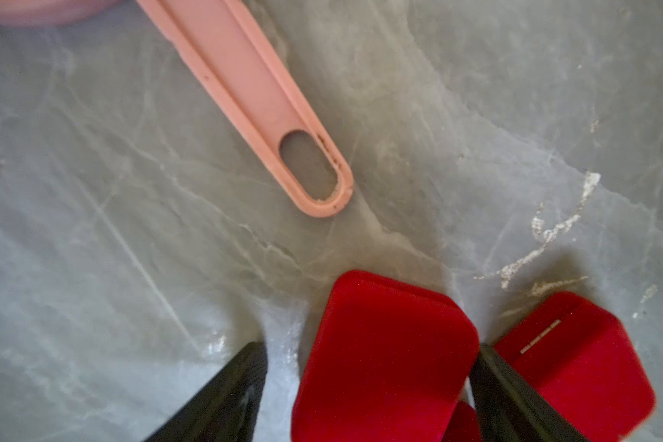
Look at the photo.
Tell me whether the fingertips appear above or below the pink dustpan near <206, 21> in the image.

below

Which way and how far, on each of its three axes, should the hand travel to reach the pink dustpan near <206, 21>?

4.4 cm left, 10.0 cm up, 2.4 cm forward

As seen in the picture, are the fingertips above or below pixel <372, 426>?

above

